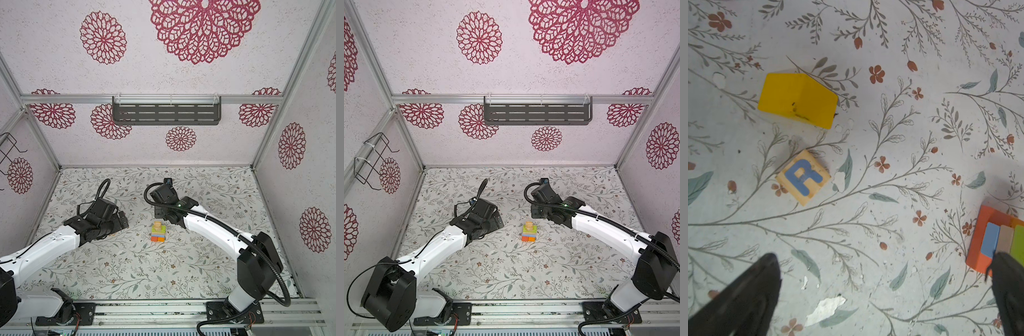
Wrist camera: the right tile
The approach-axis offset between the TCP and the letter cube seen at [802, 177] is 8.2 cm.
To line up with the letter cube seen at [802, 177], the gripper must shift left.
